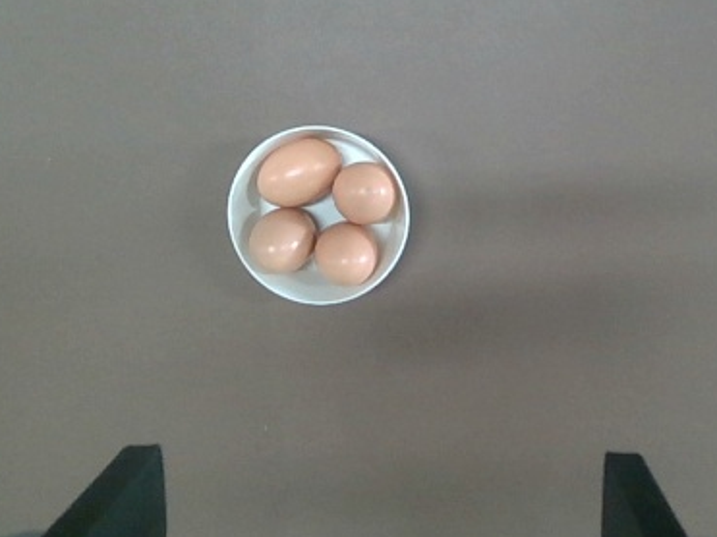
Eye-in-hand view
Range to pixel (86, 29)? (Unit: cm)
52.8 cm.

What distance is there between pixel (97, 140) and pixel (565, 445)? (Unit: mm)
408 mm.

